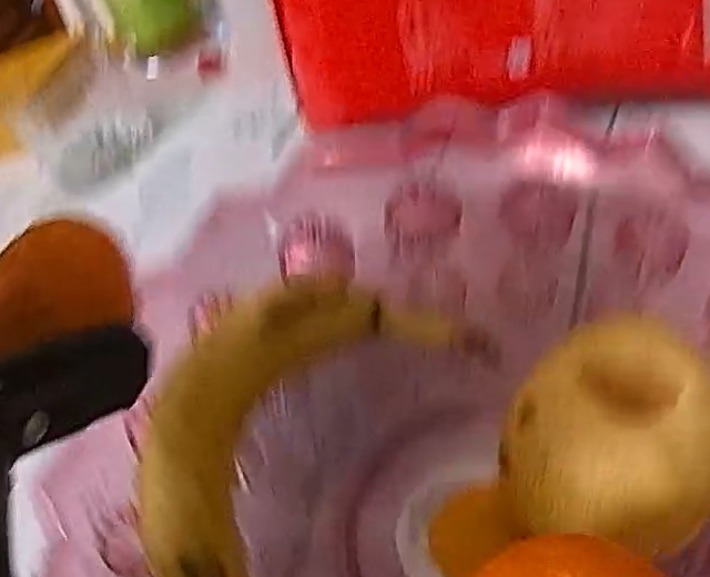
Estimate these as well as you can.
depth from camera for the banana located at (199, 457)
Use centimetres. 20.6
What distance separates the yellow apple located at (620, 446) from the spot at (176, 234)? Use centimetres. 28.9
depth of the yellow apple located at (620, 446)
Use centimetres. 15.1
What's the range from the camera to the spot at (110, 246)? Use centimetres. 14.7
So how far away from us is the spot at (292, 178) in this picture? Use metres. 0.263
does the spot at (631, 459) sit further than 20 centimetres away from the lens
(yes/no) no
